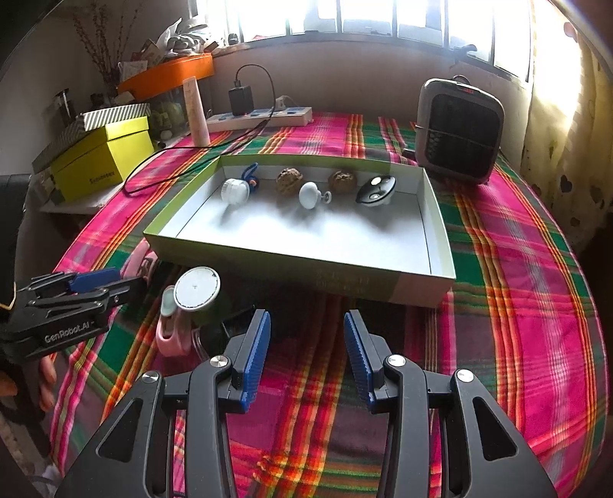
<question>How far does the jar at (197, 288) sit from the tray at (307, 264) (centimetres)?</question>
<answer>Looks like 7.0cm.</answer>
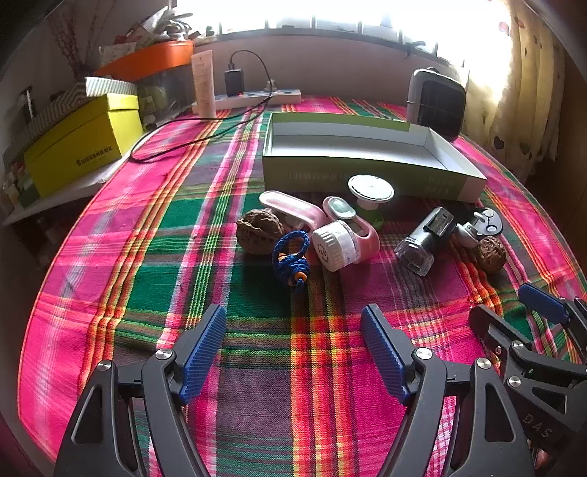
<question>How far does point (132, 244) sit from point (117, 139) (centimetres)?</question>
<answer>Looks like 27.8cm.</answer>
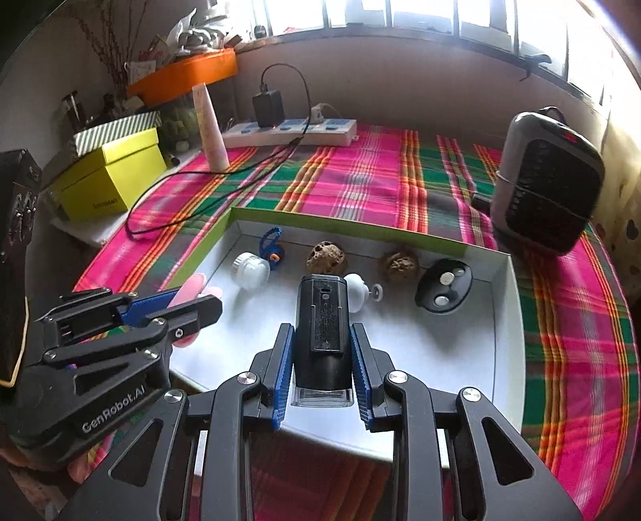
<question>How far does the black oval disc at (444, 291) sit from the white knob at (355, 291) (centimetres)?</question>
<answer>Looks like 6.2cm.</answer>
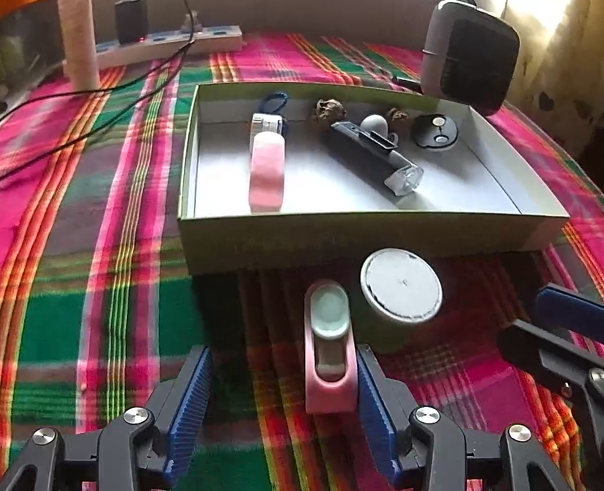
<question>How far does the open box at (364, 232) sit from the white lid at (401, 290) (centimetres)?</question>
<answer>Looks like 3.4cm.</answer>
